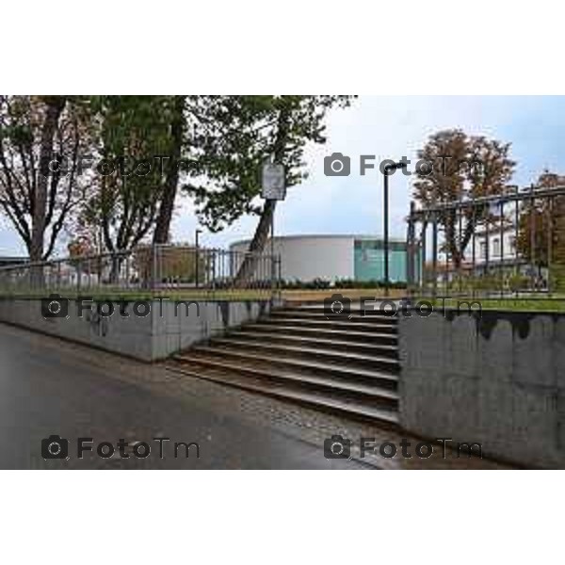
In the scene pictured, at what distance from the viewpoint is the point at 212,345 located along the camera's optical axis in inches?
494

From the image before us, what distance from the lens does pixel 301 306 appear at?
13422 mm

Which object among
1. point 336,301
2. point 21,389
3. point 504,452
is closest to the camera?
point 504,452

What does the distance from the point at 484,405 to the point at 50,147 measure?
758 inches

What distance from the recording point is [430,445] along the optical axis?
7.12 metres

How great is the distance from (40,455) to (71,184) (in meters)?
24.0

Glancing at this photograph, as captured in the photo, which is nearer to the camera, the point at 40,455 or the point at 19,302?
the point at 40,455

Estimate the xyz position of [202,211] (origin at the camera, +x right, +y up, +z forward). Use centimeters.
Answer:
(-206, 184, 1831)

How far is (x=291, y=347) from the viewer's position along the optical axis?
1097cm

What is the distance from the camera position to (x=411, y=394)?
7.48 meters

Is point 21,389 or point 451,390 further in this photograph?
point 21,389

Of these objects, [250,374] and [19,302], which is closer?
[250,374]

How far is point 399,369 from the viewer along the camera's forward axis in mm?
7777

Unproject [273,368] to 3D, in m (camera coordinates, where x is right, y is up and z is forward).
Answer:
(-0.13, -1.27, 10.47)

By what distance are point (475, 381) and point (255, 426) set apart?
247cm

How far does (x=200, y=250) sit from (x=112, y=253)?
6.74ft

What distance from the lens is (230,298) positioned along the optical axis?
1298 centimetres

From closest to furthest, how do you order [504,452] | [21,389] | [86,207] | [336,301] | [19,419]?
[504,452]
[19,419]
[21,389]
[336,301]
[86,207]

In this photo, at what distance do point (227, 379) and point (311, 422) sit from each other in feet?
9.04

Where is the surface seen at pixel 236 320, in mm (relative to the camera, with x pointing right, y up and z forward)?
(-846, -707, 13117)

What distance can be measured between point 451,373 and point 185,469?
2.75 metres

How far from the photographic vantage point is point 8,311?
19.4 meters

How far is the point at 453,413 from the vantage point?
697 centimetres
